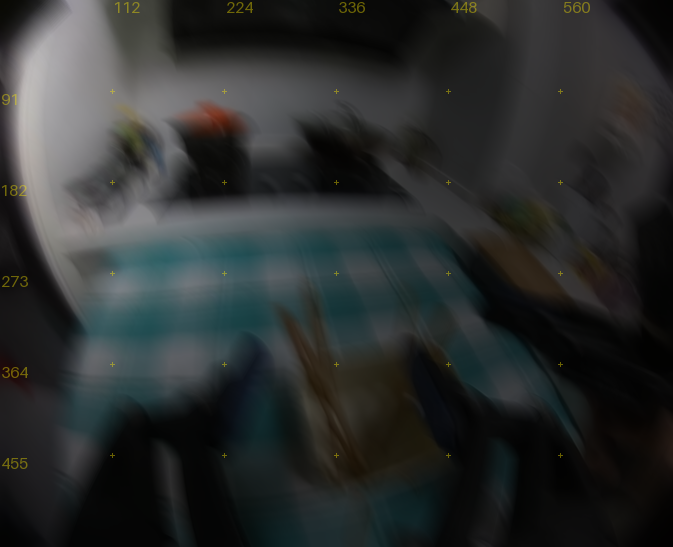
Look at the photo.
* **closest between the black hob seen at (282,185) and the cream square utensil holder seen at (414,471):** the cream square utensil holder
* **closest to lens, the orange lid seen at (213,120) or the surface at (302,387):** the surface at (302,387)
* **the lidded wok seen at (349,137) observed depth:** 62.3 centimeters
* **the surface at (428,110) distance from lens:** 92.6 centimeters
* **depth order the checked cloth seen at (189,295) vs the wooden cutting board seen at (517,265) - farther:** the wooden cutting board
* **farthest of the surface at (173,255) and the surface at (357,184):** the surface at (357,184)
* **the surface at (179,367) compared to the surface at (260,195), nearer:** the surface at (179,367)
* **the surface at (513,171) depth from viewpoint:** 69.1 centimeters
